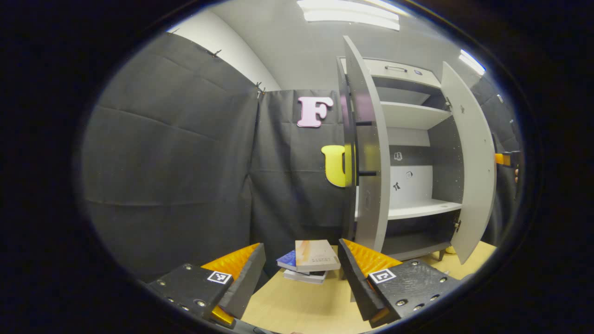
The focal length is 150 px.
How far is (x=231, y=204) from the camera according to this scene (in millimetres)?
843

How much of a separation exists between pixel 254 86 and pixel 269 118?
44.2 cm

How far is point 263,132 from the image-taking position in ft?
3.648

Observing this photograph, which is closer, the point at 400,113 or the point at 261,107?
the point at 400,113

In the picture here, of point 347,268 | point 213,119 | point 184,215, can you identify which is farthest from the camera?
point 213,119

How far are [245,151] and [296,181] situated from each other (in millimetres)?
438

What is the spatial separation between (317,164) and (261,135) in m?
0.506

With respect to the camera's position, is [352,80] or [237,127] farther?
[237,127]

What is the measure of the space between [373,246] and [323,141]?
37.10 inches

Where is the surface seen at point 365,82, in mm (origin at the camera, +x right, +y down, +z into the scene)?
(140, -199, 231)

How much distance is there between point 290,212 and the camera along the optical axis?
99.5 cm

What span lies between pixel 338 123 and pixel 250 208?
0.976 meters

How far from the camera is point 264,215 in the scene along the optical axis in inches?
39.37

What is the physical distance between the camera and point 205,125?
0.700 metres

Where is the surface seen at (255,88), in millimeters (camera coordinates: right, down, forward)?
(-393, -859, 1170)

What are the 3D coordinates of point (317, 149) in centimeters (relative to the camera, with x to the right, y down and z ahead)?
(15.0, -15.9, 104.9)

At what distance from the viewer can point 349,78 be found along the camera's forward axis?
0.415 m

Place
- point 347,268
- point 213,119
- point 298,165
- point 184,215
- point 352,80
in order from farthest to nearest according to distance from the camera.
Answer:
point 298,165
point 213,119
point 184,215
point 352,80
point 347,268

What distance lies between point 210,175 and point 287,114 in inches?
31.08

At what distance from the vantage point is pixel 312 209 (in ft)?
3.238

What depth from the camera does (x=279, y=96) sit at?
119.3cm

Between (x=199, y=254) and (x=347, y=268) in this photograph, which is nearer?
(x=347, y=268)

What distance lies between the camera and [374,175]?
0.779ft
